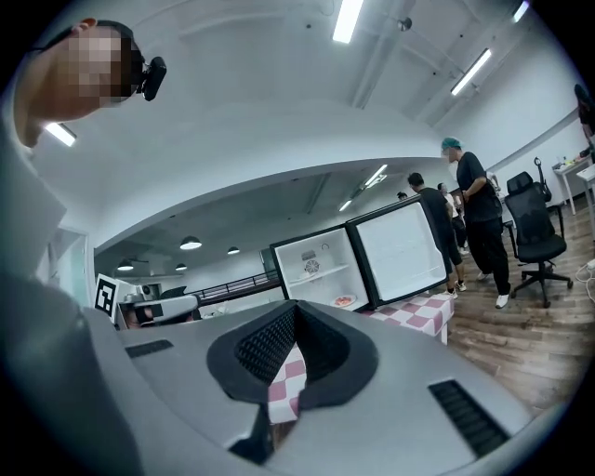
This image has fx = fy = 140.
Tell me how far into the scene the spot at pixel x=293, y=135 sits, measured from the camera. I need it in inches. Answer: 70 inches
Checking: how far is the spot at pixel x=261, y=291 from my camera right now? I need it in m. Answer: 1.38 meters
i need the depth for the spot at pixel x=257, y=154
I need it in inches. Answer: 65 inches
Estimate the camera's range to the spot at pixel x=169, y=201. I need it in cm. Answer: 142 centimeters
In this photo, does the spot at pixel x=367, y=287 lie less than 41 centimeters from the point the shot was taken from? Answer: No
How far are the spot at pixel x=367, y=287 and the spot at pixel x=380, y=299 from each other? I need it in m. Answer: 0.09 meters
